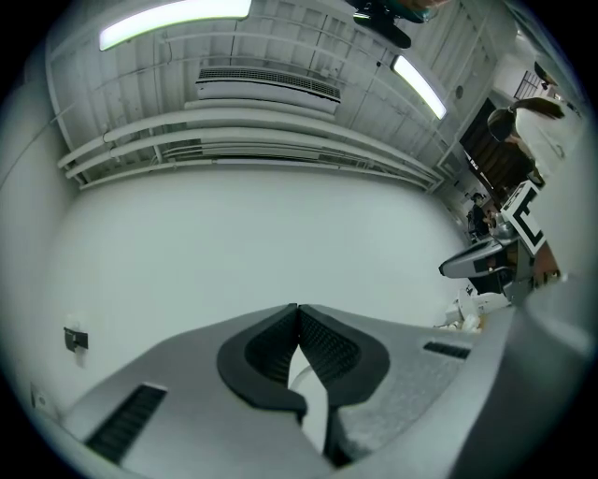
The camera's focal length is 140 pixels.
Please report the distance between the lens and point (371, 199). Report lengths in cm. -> 159.5 centimeters.
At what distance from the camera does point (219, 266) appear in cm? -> 74.5 centimeters.
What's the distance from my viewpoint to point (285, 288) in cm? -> 76.8 centimeters.
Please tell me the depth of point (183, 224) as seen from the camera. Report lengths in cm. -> 83.2 centimeters.
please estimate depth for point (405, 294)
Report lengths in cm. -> 91.7 centimeters.
